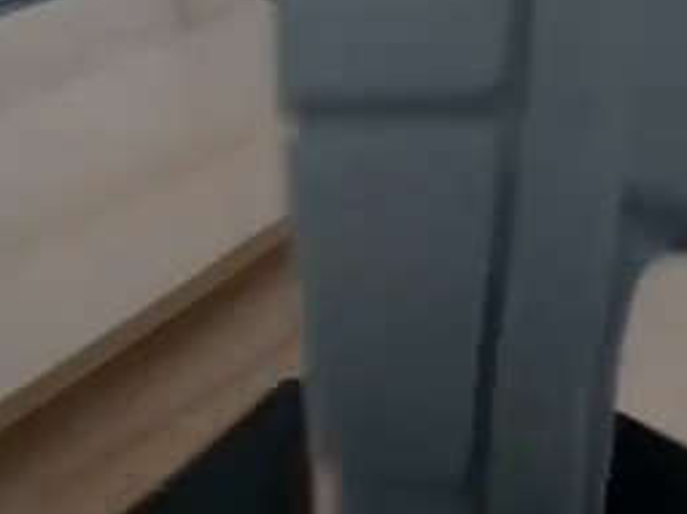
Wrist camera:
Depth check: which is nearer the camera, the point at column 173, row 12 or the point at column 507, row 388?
the point at column 507, row 388

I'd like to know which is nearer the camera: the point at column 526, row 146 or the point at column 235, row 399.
the point at column 526, row 146

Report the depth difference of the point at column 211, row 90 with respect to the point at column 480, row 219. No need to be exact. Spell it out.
thirty-four centimetres

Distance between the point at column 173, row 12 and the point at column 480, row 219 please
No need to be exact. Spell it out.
forty-two centimetres

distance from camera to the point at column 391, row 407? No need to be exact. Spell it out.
seven centimetres

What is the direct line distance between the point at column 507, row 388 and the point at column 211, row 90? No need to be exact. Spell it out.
thirty-five centimetres

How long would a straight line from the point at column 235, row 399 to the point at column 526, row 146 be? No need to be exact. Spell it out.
twenty-seven centimetres

